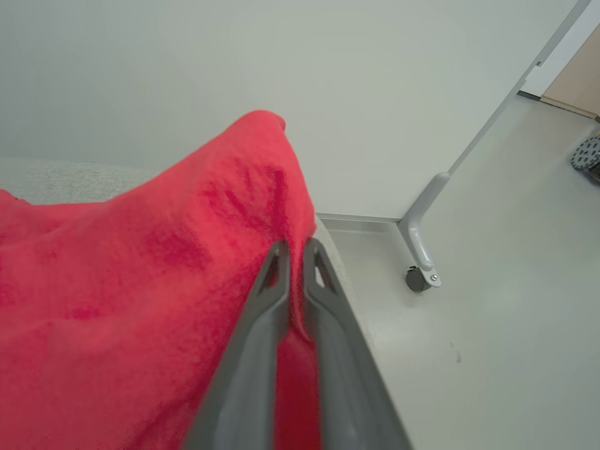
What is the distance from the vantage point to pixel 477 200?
4.231 feet

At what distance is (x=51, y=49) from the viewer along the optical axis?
15.87 inches

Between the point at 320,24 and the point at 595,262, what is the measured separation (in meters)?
1.524

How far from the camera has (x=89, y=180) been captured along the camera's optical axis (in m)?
0.247

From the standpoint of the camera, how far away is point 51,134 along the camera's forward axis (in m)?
0.494

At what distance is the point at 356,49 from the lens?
49.6 centimetres

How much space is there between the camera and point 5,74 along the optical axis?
1.347 ft

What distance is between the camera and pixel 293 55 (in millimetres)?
485

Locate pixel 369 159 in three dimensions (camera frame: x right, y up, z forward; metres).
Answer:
(0.150, 0.143, 0.681)

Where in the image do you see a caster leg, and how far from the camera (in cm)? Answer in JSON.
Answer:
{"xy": [419, 249], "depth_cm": 79.5}

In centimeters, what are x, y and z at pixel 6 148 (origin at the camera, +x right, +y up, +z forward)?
(-50.9, 13.3, 49.2)

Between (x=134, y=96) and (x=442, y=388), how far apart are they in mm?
780

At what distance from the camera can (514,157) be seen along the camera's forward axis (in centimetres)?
174.8

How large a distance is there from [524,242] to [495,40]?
949 millimetres

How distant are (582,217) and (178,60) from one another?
6.298 feet

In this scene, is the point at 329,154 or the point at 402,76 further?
the point at 329,154

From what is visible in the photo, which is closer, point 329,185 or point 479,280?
point 329,185

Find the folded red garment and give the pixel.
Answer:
[104, 269]

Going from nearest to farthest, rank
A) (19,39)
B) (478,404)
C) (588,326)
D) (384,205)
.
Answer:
(19,39)
(478,404)
(384,205)
(588,326)
